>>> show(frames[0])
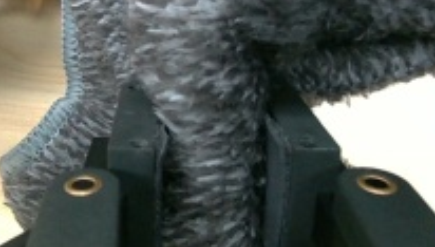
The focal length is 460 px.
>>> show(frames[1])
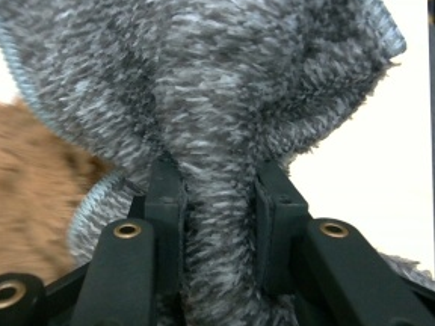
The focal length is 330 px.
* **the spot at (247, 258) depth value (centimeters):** 8.4
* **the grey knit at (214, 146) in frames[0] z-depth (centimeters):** 8.3
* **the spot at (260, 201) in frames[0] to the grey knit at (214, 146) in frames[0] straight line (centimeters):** 1.5
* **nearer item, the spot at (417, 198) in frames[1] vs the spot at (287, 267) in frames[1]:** spot at (287, 267) in frames[1]
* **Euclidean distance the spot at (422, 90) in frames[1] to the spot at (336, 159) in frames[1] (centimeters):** 9.6
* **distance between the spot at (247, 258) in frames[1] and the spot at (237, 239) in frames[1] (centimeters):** 0.6
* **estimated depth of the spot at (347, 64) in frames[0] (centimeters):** 9.5
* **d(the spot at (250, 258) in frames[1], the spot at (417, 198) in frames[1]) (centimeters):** 19.9
